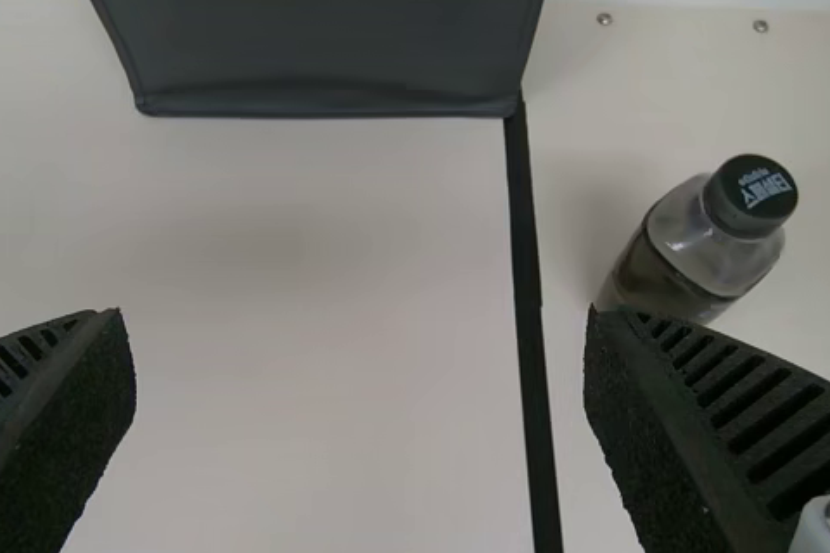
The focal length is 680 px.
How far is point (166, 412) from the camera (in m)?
0.428
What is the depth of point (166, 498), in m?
0.406
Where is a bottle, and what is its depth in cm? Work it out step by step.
Pixel: (692, 253)
Opposite edges: (647, 211), (759, 279)
Size in the image = √((759 - 647)² + (279 - 211)²) = 131 px
Real size ≈ 6.7 cm
Depth = focal length · real size / size in the image = 680 · 6.7 / 131 = 34.8 cm
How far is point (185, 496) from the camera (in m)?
0.407
